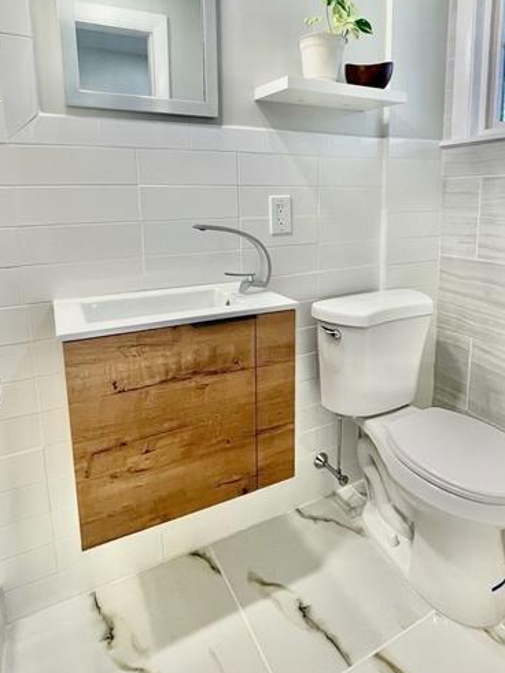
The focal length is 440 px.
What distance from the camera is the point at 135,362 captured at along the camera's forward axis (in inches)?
36.8

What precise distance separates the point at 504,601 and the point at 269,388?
0.89 m

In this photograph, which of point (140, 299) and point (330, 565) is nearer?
point (140, 299)

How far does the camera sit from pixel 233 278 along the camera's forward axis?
1368mm

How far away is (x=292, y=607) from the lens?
136cm

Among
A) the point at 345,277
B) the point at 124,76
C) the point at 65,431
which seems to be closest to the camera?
the point at 124,76

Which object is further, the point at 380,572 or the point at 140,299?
the point at 380,572

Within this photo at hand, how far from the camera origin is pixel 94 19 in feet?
3.37

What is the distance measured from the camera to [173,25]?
1.10 m

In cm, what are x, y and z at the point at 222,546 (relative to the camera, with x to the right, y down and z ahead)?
(-9, 67, 158)

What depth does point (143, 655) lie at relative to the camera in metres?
1.27

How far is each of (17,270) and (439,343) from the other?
4.99ft

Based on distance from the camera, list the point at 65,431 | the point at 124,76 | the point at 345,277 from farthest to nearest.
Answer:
the point at 345,277, the point at 65,431, the point at 124,76

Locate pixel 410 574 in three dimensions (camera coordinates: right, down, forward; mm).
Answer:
(477, 693, 1405)

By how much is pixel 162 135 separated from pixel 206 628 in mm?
1338

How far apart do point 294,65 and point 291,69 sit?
0.06 feet

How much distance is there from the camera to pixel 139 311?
1235 mm

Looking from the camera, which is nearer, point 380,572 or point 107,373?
point 107,373

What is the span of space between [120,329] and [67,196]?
0.44 m

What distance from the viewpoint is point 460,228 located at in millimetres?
1591

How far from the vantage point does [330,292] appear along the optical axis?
1.54 m

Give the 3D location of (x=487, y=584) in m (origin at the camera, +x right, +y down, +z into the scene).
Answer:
(0.63, 0.65, 1.25)

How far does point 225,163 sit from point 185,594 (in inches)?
49.7
